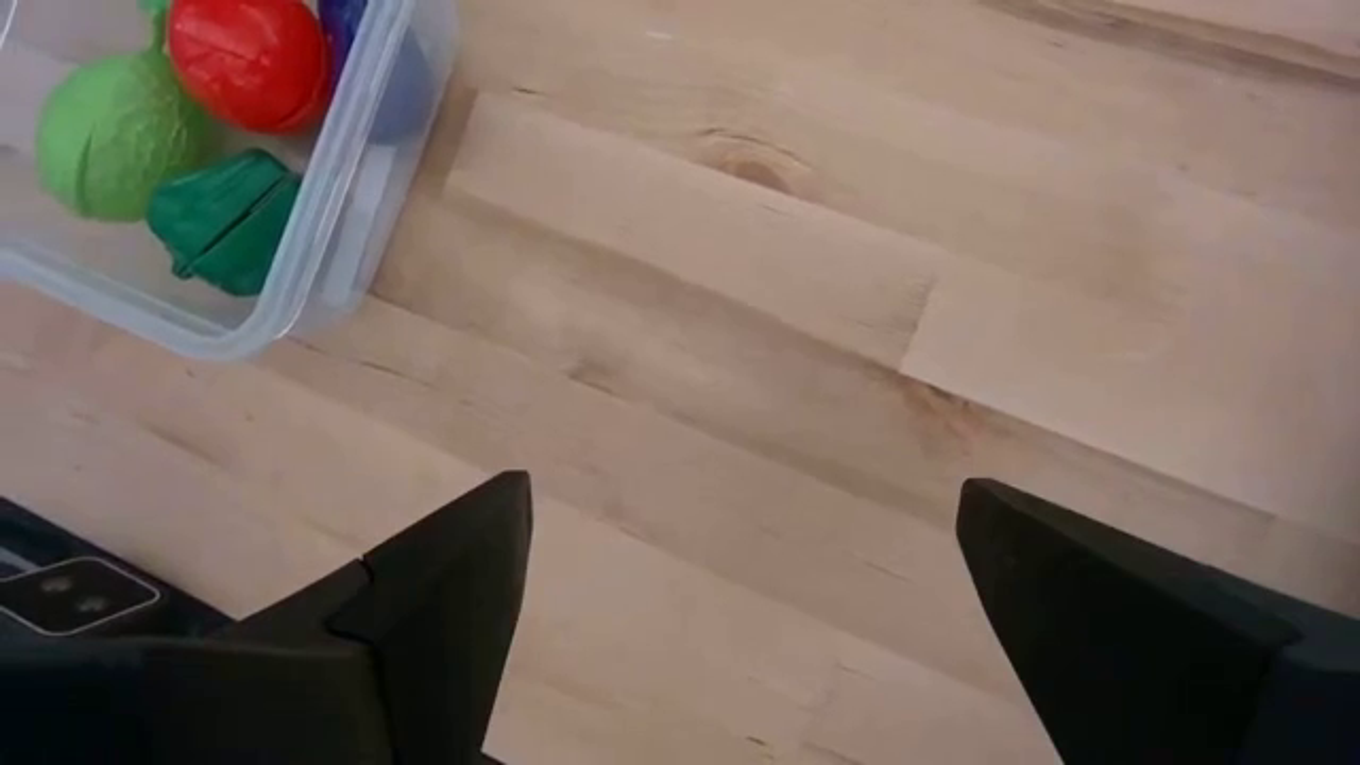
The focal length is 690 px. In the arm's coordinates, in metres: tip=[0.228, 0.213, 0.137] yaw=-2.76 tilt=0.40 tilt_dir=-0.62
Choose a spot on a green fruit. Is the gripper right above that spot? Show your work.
Green fruit: pixel (124, 130)
Going straight down, the gripper lands at: (793, 429)
Offset right in the picture ≈ -0.246 m
Offset up in the picture ≈ 0.110 m
Picture right, in the arm's axes = (cos(yaw), sin(yaw)) = (cos(-2.76), sin(-2.76)) = (-0.928, -0.372)
Picture up, in the arm's axes = (-sin(yaw), cos(yaw)) = (0.372, -0.928)
Move = offset right × picture right + offset up × picture up = -0.246 × (-0.928, -0.372) + 0.110 × (0.372, -0.928) = (0.269, -0.011) m
Target = tip + move = (0.228, 0.213) + (0.269, -0.011) = (0.497, 0.202) m
Length of the move = √(0.269² + (-0.011)²) = 0.269 m
Lined up (within 0.02 m)? 0.269 ≥ 0.02, so no
